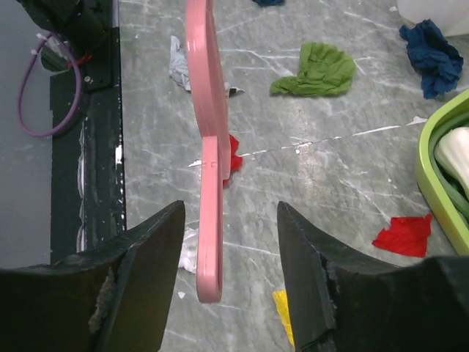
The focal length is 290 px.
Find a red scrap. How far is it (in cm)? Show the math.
Location: (406, 237)
Edge pixels: (381, 231), (428, 236)
Size in pixels = √((428 - 381)² + (236 - 231)²) = 47 px
Physical size ≈ 5.4 cm
Depth = focal length · physical size / size in pixels = 290 · 5.4 / 47 = 33.3 cm
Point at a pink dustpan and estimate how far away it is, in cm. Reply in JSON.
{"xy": [206, 73], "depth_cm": 13.1}
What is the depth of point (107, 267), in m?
0.068
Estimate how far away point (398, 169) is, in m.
0.366
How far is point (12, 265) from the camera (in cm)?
42.1
